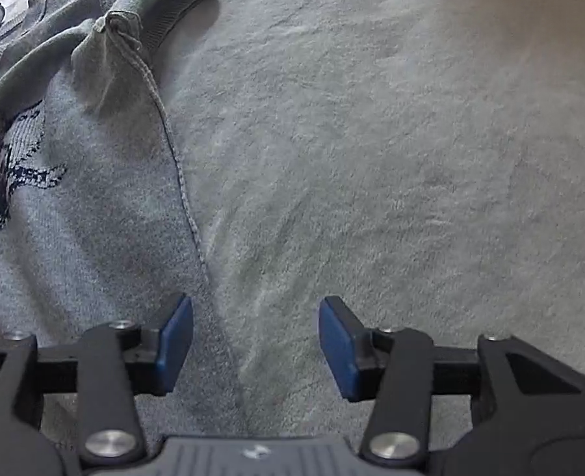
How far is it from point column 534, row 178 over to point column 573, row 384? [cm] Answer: Estimated: 13.6 centimeters.
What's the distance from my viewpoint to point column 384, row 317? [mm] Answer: The camera is 181 millimeters from point column 384, row 317.
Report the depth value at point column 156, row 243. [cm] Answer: Approximately 22.0 centimeters.
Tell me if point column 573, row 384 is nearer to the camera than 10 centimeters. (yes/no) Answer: yes
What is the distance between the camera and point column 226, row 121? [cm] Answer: 24.8 centimeters, roughly.
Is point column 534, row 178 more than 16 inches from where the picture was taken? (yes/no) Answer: no
